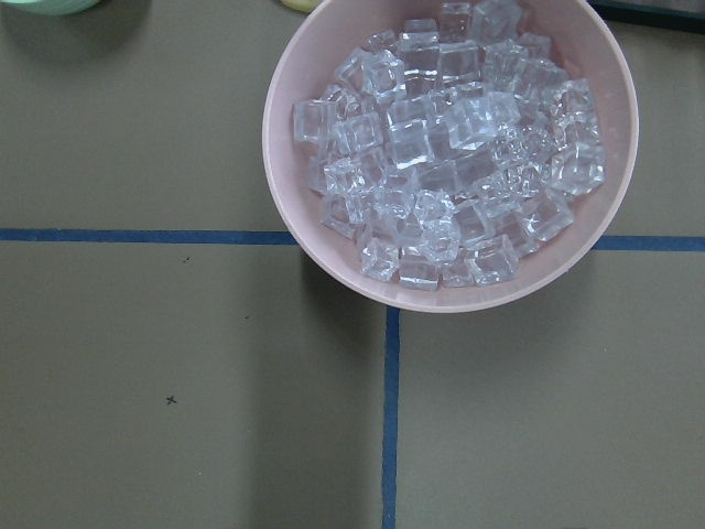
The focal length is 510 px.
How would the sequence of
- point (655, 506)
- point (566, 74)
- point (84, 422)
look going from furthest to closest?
point (84, 422), point (655, 506), point (566, 74)

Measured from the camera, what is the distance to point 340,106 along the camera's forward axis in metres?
0.329

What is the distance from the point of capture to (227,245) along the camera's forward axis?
392 millimetres

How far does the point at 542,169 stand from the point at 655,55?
0.148m

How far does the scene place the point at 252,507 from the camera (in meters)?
0.376

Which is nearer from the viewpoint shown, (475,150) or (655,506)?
(475,150)

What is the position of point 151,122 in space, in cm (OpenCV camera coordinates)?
(-16.1, -11.2, 40.6)

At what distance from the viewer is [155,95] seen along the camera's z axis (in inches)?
16.02

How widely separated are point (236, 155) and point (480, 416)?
0.872ft

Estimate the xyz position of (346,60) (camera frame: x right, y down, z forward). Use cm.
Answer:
(-0.5, -13.1, 33.0)

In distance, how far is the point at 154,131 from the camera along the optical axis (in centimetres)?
40.5

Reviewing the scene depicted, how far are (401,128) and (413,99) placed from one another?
0.080ft

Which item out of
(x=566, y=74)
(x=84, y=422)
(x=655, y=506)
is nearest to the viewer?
(x=566, y=74)

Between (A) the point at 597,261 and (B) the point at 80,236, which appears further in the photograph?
(B) the point at 80,236

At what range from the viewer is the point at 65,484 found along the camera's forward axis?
0.394 metres

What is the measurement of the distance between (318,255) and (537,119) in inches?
6.20

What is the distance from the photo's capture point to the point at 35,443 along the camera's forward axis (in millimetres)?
399

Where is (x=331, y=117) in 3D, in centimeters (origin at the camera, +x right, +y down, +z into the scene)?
(-1.5, -9.3, 32.7)

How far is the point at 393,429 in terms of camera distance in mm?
367

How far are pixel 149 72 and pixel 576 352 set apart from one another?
39.0 cm

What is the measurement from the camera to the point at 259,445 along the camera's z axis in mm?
378

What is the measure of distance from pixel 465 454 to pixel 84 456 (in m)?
0.290

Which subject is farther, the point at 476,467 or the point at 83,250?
the point at 83,250
